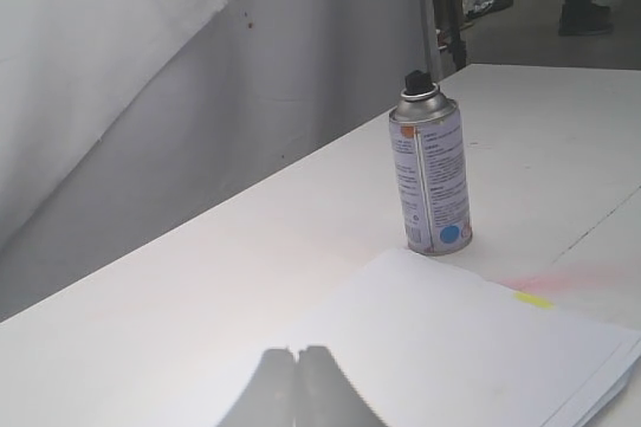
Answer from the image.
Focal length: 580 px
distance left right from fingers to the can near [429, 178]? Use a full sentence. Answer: In the left-right direction, the can near [429, 178] is displaced from the claw by 116 mm to the right.
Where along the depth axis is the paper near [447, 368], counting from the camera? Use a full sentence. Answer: The scene depth at the paper near [447, 368] is 409 mm.
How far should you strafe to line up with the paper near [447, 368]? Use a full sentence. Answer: The side offset from the fingertips to the paper near [447, 368] works out to 108 mm to the right.
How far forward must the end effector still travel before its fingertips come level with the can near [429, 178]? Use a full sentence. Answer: Projected onto the approach axis, the distance from the fingertips to the can near [429, 178] comes to 387 mm.
